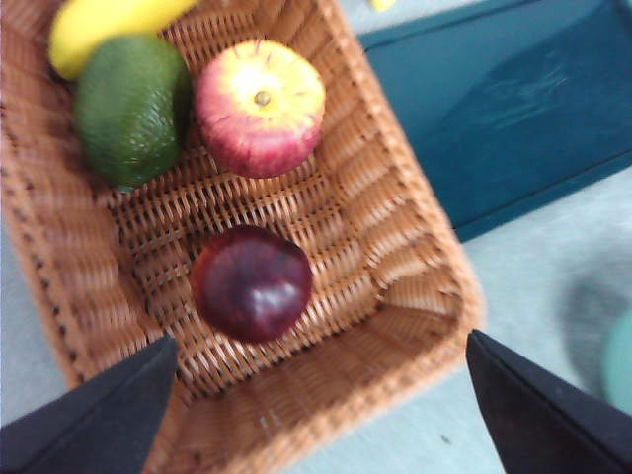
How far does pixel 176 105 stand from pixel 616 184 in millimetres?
323

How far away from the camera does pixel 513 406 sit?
97 mm

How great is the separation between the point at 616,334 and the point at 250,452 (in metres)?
0.265

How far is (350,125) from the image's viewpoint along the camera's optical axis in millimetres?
264

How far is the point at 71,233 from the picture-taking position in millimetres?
223

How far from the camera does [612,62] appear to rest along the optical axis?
36.7cm

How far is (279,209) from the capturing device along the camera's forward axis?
28.3cm

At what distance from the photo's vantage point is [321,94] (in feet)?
0.772

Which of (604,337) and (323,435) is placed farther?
(604,337)

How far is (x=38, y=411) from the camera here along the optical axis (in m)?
0.084

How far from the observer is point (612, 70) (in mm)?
365

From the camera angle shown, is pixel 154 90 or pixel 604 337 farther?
pixel 604 337

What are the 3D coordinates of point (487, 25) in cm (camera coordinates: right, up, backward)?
(12.7, 16.5, -35.1)

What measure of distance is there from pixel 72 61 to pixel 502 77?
0.290 metres

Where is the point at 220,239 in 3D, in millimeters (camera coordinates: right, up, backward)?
(-51, -1, -223)

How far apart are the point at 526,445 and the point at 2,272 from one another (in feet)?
0.906

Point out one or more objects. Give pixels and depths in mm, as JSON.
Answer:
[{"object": "avocado", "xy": [129, 108], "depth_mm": 224}, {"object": "basket", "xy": [415, 247], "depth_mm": 252}]

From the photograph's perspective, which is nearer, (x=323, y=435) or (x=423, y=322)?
(x=323, y=435)
